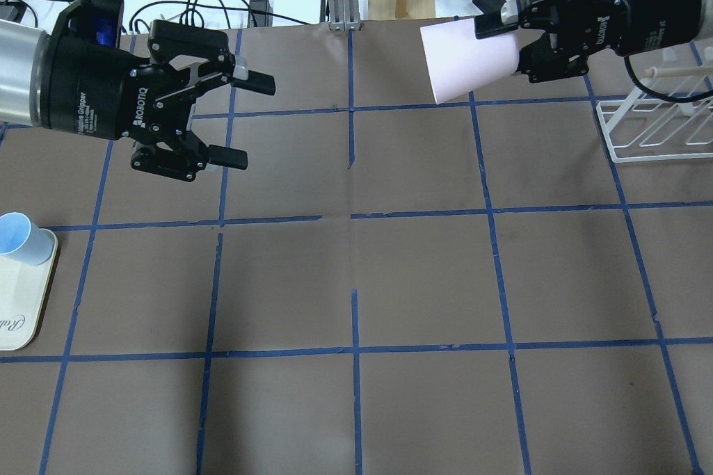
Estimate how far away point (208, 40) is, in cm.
38.6
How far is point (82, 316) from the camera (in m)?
0.833
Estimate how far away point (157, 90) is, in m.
0.393
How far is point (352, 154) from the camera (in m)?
0.941
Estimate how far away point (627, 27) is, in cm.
41.6
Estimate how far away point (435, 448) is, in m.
0.717
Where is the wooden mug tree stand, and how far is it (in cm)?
(400, 3), 114.1 cm
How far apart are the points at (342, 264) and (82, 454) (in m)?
0.499
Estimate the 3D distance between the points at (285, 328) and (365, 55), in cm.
60.1
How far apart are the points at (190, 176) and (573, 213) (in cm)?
68.3
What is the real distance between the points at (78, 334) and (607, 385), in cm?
86.0
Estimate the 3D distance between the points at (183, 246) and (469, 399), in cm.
54.9
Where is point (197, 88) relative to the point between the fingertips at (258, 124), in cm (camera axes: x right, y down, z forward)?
-3.8, -1.6, -5.9
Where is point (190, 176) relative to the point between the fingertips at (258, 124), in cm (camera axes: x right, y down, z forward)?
-6.9, 4.7, 1.9
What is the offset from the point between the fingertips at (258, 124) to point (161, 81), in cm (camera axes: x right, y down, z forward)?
-6.7, -2.2, -6.1
